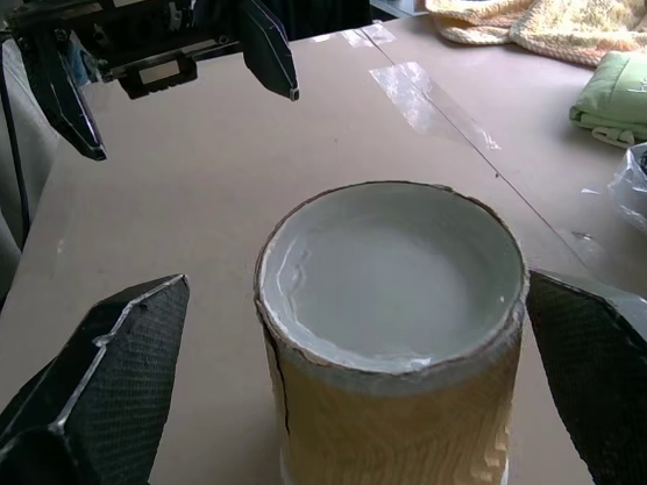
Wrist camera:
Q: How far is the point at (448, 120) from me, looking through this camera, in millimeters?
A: roughly 415 mm
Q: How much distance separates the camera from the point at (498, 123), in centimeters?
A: roughly 40.0 cm
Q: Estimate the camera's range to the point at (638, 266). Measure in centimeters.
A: roughly 27.7 cm
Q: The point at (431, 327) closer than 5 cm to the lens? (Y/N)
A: N
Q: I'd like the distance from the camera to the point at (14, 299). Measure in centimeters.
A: roughly 32.2 cm
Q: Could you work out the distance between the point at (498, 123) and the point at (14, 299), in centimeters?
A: roughly 40.6 cm
